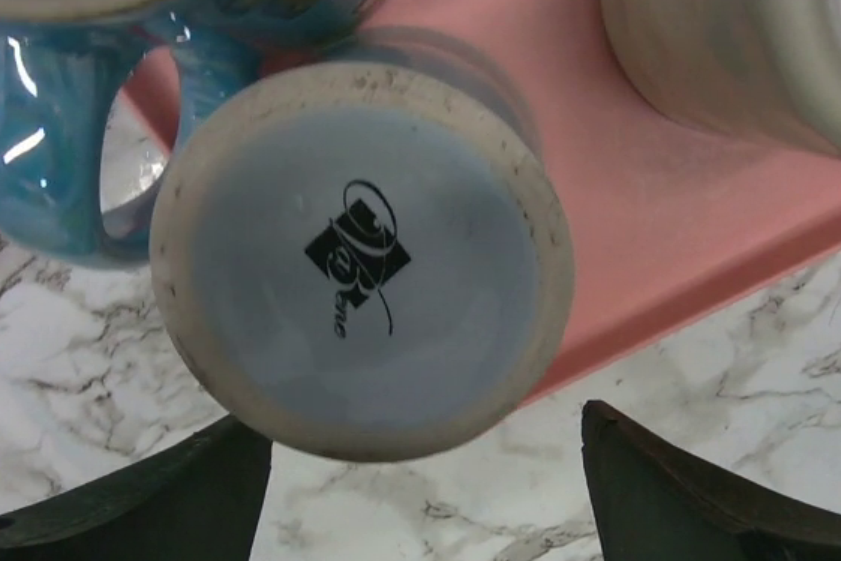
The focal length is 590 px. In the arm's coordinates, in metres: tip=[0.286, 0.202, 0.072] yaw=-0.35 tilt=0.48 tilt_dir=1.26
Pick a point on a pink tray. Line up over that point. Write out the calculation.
Pink tray: pixel (687, 218)
Where the gripper would land: (434, 333)
Gap right in the picture ~ 0.081 m
Gap up in the picture ~ 0.039 m
Picture right, in the arm's axes = (cos(yaw), sin(yaw)) = (cos(-0.35), sin(-0.35)) = (0.939, -0.343)
Picture up, in the arm's axes = (-sin(yaw), cos(yaw)) = (0.343, 0.939)
Move = gap right * picture right + gap up * picture up = 0.081 * (0.939, -0.343) + 0.039 * (0.343, 0.939) = (0.089, 0.009) m
New position = tip + move = (0.286, 0.202) + (0.089, 0.009) = (0.375, 0.211) m
Length of the move = sqrt(0.089**2 + 0.009**2) = 0.089 m
Lined up before moving (within 0.02 m)? 0.089 >= 0.02, so no
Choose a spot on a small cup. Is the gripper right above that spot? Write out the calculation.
Small cup: pixel (363, 273)
Where the gripper would land: (434, 333)
Gap right in the picture ~ -0.007 m
Gap up in the picture ~ 0.048 m
Picture right, in the arm's axes = (cos(yaw), sin(yaw)) = (cos(-0.35), sin(-0.35)) = (0.939, -0.343)
Picture up, in the arm's axes = (-sin(yaw), cos(yaw)) = (0.343, 0.939)
Move = gap right * picture right + gap up * picture up = -0.007 * (0.939, -0.343) + 0.048 * (0.343, 0.939) = (0.010, 0.047) m
New position = tip + move = (0.286, 0.202) + (0.010, 0.047) = (0.296, 0.249) m
Length of the move = sqrt(0.010**2 + 0.047**2) = 0.048 m
Lined up (within 0.02 m)? 0.048 >= 0.02, so no
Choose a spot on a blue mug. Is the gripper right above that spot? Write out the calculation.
Blue mug: pixel (53, 45)
Where the gripper would land: (434, 333)
Gap right in the picture ~ -0.042 m
Gap up in the picture ~ 0.081 m
Picture right, in the arm's axes = (cos(yaw), sin(yaw)) = (cos(-0.35), sin(-0.35)) = (0.939, -0.343)
Picture up, in the arm's axes = (-sin(yaw), cos(yaw)) = (0.343, 0.939)
Move = gap right * picture right + gap up * picture up = -0.042 * (0.939, -0.343) + 0.081 * (0.343, 0.939) = (-0.012, 0.090) m
New position = tip + move = (0.286, 0.202) + (-0.012, 0.090) = (0.274, 0.292) m
Length of the move = sqrt((-0.012)**2 + 0.090**2) = 0.091 m
Lined up (within 0.02 m)? 0.091 >= 0.02, so no
